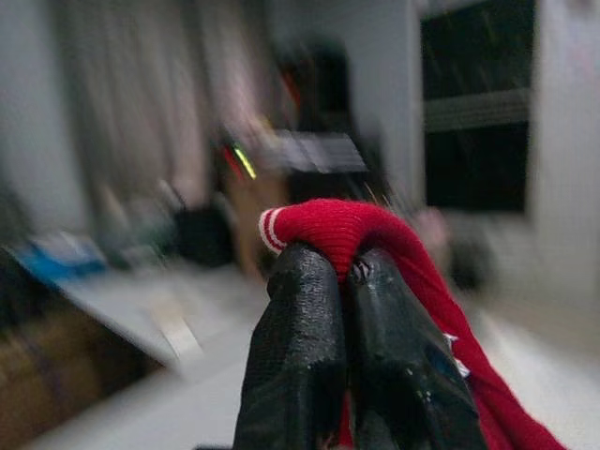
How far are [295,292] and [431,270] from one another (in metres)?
0.051

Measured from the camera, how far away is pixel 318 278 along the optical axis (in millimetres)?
69

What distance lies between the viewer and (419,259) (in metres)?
0.100

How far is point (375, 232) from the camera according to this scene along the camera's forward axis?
0.089m

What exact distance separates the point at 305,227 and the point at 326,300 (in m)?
0.023

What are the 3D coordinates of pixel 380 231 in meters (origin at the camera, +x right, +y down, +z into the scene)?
(0.018, 0.001, 0.089)

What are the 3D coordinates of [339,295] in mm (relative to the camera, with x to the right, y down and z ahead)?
(7, 14, 74)

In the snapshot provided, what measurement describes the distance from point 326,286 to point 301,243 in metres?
0.016

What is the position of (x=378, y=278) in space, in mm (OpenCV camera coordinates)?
(14, 10, 71)

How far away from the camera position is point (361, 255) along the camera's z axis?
0.079m

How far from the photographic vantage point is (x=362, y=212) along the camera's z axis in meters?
0.087

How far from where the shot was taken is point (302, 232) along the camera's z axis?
0.085m

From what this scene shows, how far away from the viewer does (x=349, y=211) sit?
0.086 meters

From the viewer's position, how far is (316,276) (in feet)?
0.229

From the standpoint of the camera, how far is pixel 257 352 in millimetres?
65

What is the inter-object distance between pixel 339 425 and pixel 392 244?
0.045 metres
